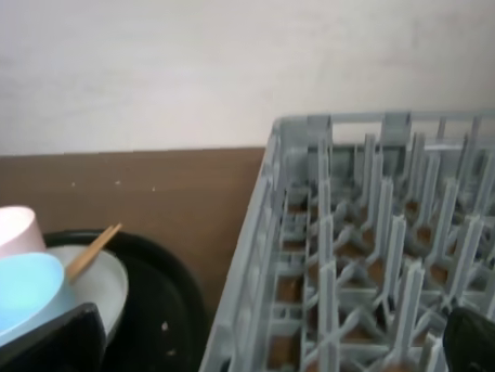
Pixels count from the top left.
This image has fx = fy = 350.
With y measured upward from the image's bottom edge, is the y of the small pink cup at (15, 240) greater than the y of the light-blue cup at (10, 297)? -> yes
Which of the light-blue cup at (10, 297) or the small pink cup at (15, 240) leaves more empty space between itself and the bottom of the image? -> the small pink cup
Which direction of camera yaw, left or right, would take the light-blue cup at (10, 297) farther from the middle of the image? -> right
